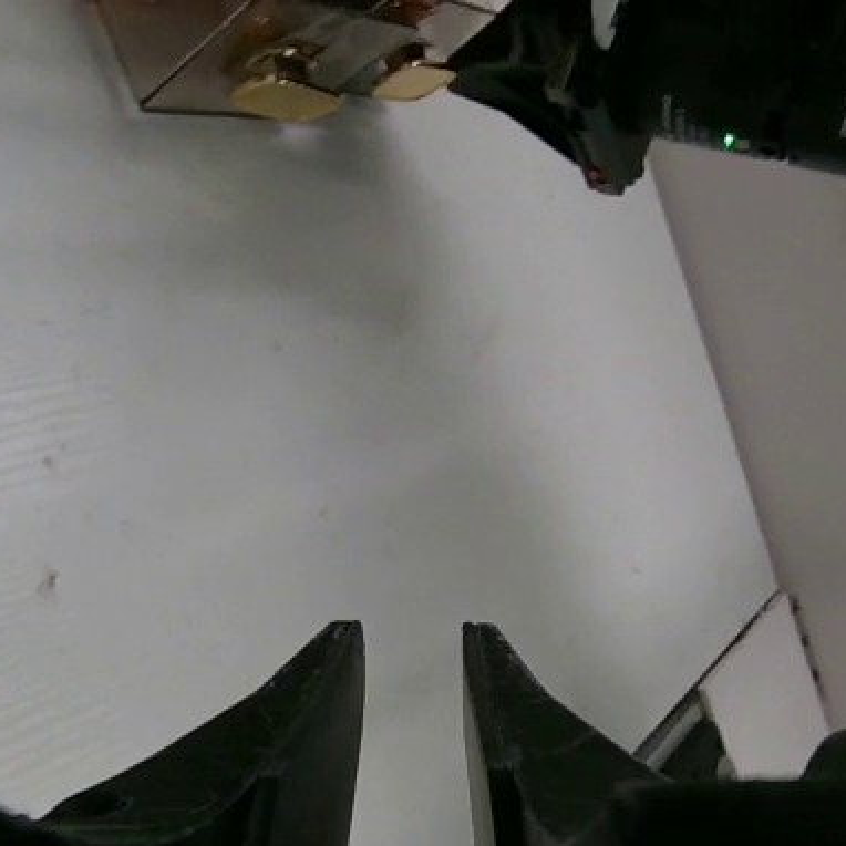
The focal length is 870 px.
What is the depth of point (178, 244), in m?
0.29
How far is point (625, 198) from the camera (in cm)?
60.6
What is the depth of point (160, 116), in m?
0.30
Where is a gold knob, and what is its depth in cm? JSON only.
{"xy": [280, 98], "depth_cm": 29.7}
